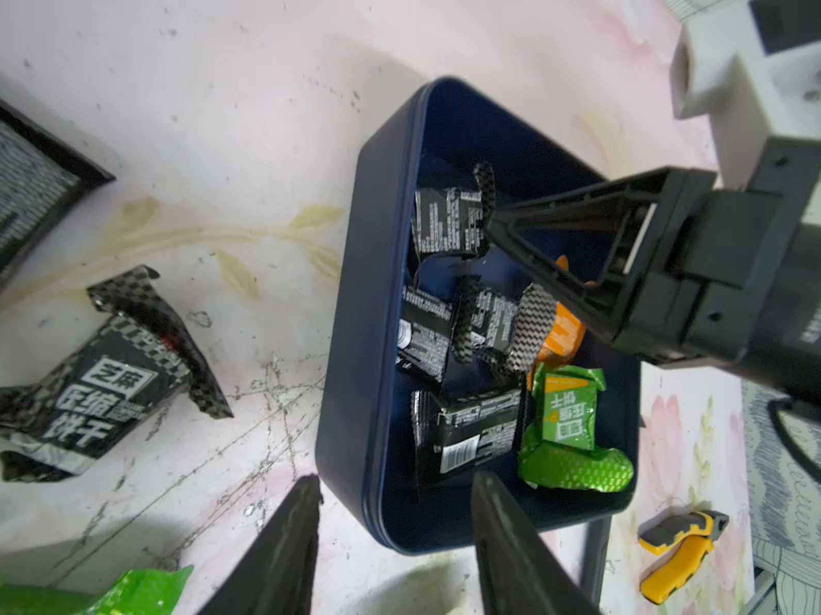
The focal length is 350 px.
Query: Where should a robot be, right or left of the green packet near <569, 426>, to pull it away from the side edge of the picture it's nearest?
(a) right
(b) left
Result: b
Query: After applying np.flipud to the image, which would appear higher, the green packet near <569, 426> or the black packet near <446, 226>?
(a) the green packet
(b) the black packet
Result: a
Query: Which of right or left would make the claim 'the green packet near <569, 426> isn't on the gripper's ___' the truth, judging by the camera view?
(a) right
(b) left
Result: b
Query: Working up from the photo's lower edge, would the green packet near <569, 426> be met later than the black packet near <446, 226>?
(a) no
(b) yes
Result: a
